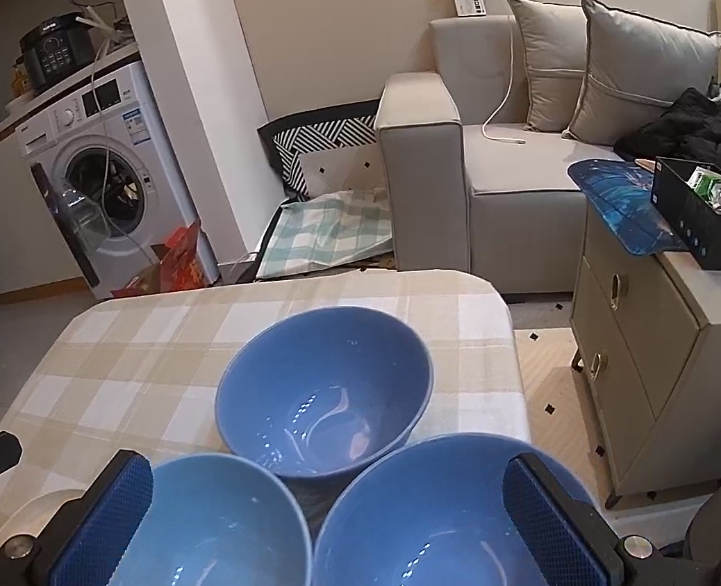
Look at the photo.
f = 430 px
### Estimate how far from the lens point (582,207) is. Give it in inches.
About 35.5 in.

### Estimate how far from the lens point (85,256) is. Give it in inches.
About 41.3 in.

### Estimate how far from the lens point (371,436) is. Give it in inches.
About 14.1 in.

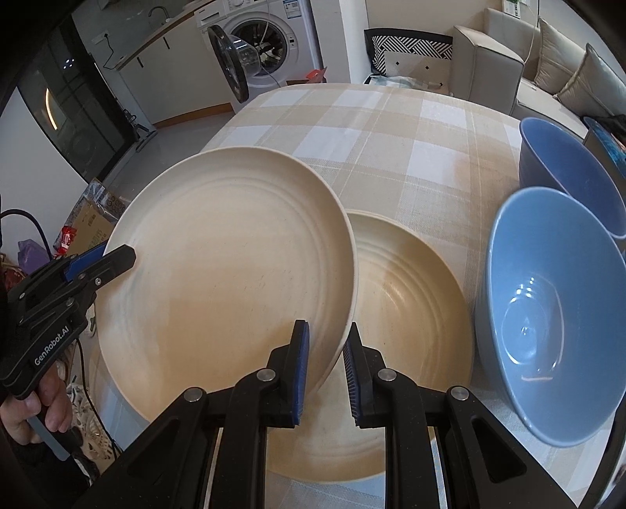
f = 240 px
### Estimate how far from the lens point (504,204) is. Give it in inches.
About 4.2 in.

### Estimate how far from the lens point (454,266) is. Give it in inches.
About 7.4 in.

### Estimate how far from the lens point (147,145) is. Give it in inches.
About 59.1 in.

